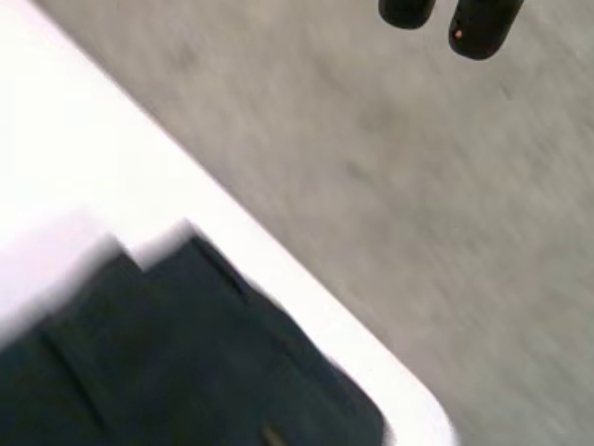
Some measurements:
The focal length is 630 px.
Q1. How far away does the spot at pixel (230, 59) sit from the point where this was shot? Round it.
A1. Somewhere near 61 centimetres.

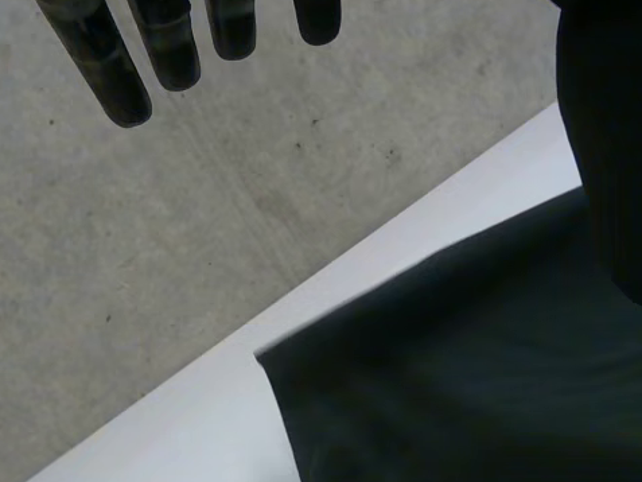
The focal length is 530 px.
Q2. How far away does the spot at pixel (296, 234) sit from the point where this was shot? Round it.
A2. Somewhere near 69 centimetres.

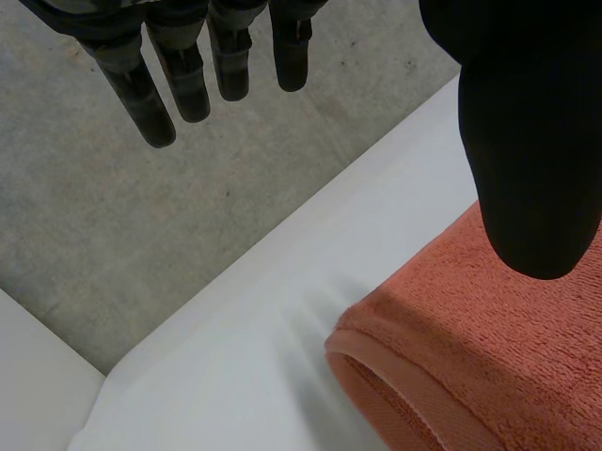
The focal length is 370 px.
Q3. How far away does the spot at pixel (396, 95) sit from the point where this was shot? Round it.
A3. Somewhere near 70 centimetres.

